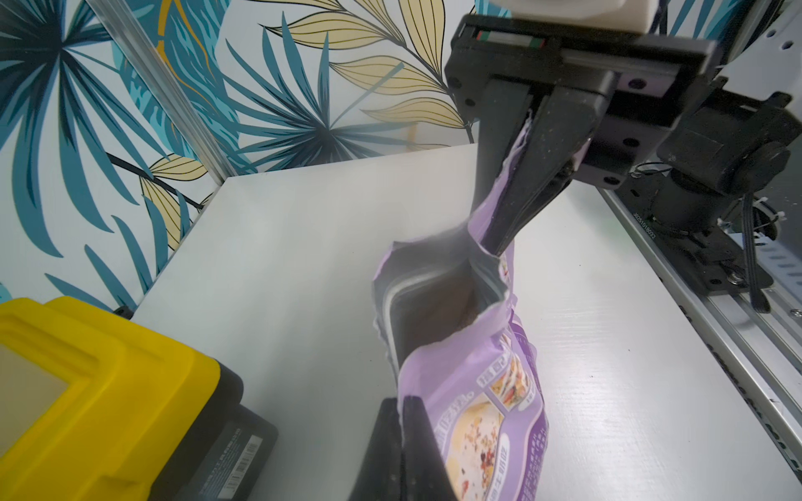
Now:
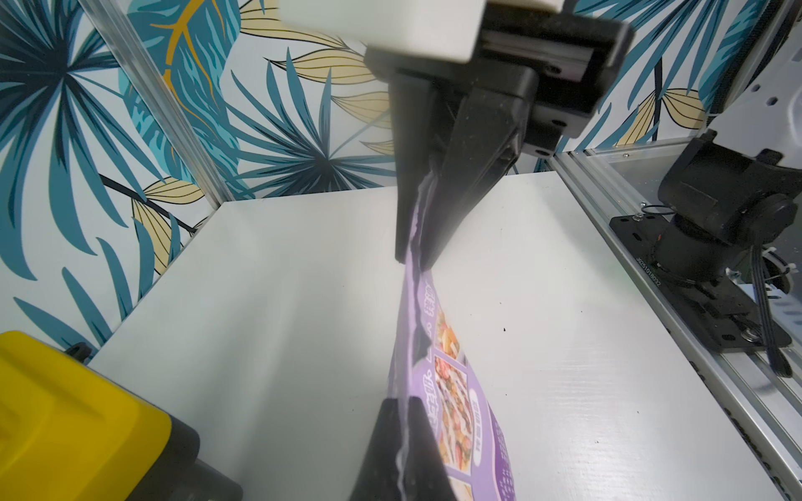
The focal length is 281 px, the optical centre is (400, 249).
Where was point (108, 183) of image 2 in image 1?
[116, 161]
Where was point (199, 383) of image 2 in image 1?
[227, 344]
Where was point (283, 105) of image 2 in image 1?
[281, 74]
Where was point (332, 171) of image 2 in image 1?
[333, 142]
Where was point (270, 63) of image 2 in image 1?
[265, 29]
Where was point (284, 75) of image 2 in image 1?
[280, 42]
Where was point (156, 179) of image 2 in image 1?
[160, 156]
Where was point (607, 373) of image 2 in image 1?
[602, 318]
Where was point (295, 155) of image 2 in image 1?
[295, 127]
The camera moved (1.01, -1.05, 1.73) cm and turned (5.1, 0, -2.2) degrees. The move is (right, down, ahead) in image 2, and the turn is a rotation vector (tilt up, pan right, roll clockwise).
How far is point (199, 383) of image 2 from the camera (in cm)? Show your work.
Match in image 1: (227, 344)
Lens distortion: small, but non-square pixels can throw off triangulation
Depth by eye ≈ 32.9 cm
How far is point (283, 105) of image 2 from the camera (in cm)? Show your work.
Match in image 1: (281, 74)
Lens distortion: small, but non-square pixels can throw off triangulation
Depth by eye ≈ 53.8 cm
